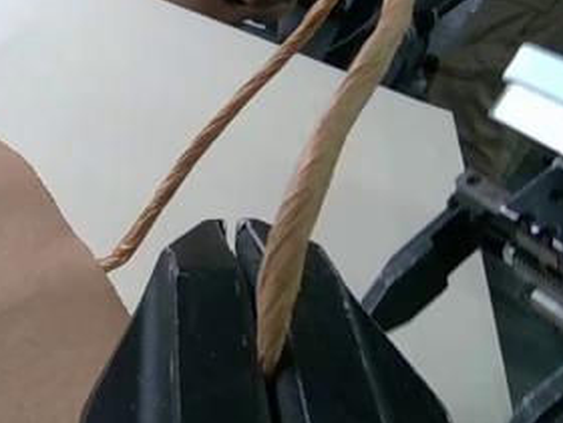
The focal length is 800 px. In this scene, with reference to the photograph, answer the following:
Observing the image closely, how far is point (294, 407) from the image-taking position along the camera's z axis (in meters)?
0.064

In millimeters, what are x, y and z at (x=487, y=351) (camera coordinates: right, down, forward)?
(93, 64, 378)

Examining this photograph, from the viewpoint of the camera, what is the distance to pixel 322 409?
0.063 metres

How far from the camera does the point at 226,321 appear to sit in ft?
0.228

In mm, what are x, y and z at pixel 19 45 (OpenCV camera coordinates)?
(-163, -104, 475)

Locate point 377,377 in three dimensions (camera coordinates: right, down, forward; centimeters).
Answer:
(0.8, 1.4, 6.8)

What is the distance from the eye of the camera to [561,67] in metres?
0.256

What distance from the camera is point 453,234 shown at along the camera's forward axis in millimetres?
290

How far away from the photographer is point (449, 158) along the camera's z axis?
1.885 feet

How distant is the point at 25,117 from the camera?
419 millimetres

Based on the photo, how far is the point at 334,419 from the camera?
0.063m

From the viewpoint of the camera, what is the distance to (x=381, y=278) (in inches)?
11.56
